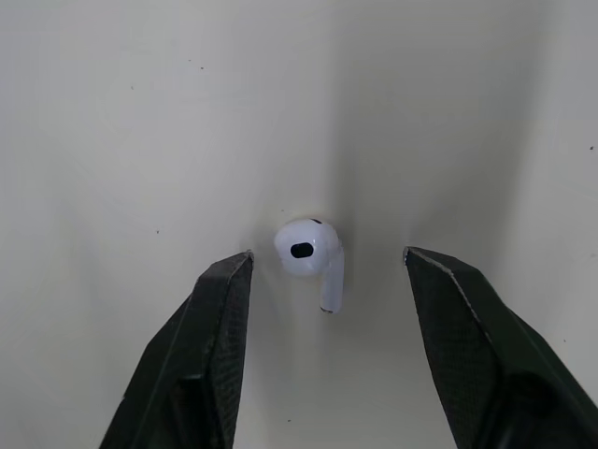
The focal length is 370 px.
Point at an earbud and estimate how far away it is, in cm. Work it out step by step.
Location: (308, 245)
Opposite edges: (286, 223), (342, 285)
Span in the image = √((342 − 286)² + (285 − 223)²) = 84 px
Physical span ≈ 2.3 cm
Distance = focal length × physical span ÷ span in the image = 370 × 2.3 ÷ 84 = 10.1 cm
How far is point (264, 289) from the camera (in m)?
0.106
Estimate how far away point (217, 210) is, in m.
0.100
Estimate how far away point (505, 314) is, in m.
0.066
